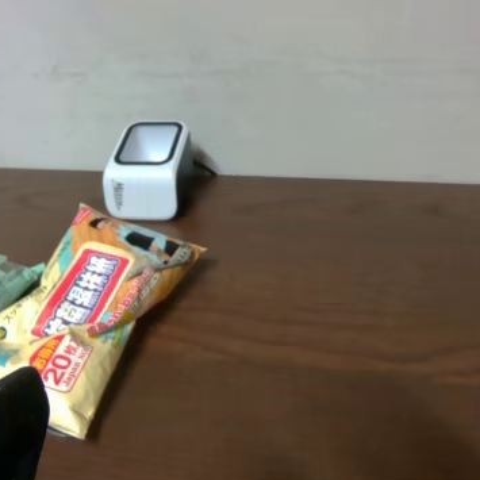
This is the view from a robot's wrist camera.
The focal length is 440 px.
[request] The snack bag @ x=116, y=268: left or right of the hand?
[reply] left
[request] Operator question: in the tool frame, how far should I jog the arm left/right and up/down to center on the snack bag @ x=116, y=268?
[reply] left by 114 mm / down by 90 mm
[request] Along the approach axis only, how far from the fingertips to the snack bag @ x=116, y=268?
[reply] approx. 230 mm
